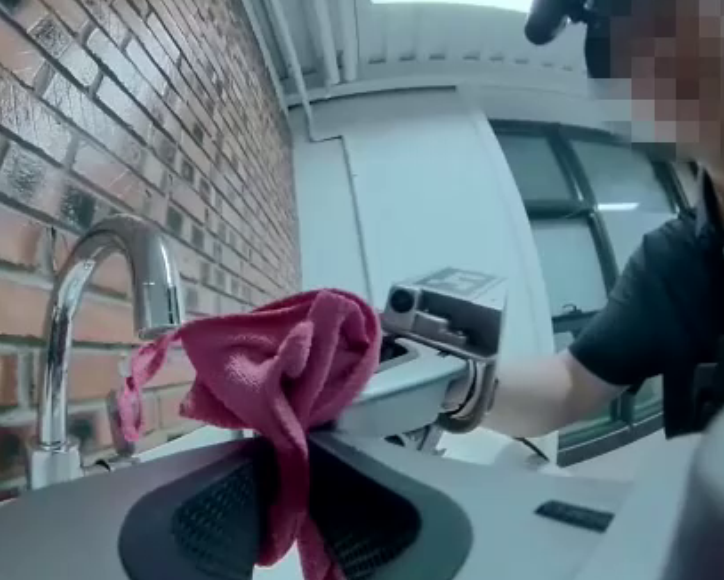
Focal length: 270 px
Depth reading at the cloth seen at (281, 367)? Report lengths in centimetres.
about 8.5 cm
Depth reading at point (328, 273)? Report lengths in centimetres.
about 158.4 cm
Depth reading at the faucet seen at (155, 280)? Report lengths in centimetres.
about 9.1 cm
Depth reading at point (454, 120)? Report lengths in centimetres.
about 184.3 cm
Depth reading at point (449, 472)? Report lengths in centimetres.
about 6.9 cm
